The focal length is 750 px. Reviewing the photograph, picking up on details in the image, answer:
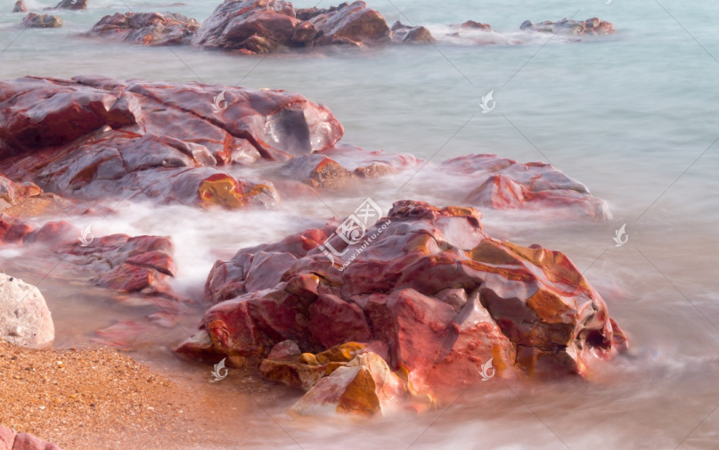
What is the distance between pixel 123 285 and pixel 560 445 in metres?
3.39

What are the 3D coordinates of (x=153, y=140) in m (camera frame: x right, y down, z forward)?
(-2.35, -0.97, 8.59)

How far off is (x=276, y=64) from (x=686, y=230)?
11171 millimetres

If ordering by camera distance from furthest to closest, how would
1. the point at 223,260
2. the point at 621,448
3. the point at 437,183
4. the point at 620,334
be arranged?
1. the point at 437,183
2. the point at 223,260
3. the point at 620,334
4. the point at 621,448

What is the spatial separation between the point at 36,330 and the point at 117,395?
851 mm

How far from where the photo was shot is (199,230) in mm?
7209

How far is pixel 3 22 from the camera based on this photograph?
79.0 feet

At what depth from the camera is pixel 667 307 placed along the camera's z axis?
5938 millimetres

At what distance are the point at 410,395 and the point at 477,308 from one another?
2.29 ft

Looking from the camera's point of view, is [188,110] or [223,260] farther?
[188,110]

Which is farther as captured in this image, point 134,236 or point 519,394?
point 134,236

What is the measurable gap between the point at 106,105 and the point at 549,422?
265 inches

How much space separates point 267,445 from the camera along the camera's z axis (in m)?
3.89

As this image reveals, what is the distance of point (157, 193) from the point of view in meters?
7.84

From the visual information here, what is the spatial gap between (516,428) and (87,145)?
6.44 m

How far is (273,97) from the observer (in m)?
9.87

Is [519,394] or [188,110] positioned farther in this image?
[188,110]

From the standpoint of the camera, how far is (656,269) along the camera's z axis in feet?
22.1

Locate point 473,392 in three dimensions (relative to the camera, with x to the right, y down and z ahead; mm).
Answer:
(678, 996, 4470)

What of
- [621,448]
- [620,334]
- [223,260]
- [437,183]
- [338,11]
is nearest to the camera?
[621,448]

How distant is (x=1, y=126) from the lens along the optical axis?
354 inches

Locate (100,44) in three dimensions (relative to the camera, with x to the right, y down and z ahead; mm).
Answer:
(-6723, -4689, 19529)

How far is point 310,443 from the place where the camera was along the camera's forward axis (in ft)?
13.0
